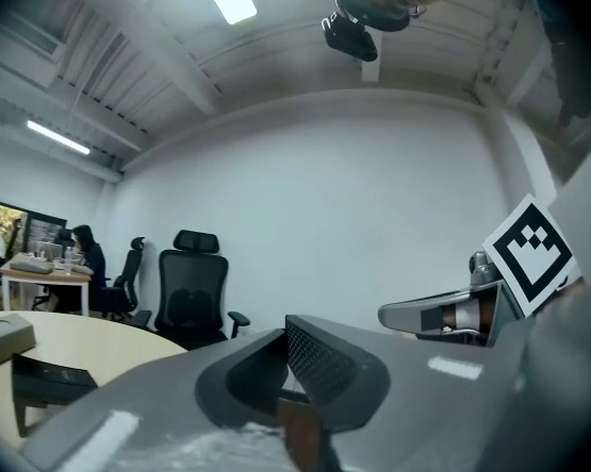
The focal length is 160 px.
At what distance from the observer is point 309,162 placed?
120.0cm

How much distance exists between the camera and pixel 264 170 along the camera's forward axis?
127.6 cm

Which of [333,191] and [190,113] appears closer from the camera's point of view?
[333,191]

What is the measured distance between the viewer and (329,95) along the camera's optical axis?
121.0cm

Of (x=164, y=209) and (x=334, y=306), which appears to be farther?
(x=164, y=209)

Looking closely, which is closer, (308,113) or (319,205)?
(319,205)

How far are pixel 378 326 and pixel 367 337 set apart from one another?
110.1cm

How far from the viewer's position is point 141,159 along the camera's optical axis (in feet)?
6.265

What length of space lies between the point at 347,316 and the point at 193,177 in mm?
1912

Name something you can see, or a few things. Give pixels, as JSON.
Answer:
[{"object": "card holder", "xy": [47, 383]}]

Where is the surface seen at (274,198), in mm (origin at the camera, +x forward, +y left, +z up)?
(1207, 161, 292)

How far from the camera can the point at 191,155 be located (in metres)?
1.565

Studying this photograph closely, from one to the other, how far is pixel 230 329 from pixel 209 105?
7.280 feet

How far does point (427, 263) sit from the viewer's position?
2.930 feet

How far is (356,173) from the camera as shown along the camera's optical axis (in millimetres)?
1101

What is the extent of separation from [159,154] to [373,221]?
2929mm

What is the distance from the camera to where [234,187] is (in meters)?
1.314

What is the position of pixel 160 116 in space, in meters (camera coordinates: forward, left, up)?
(1.552, 1.927, 1.791)
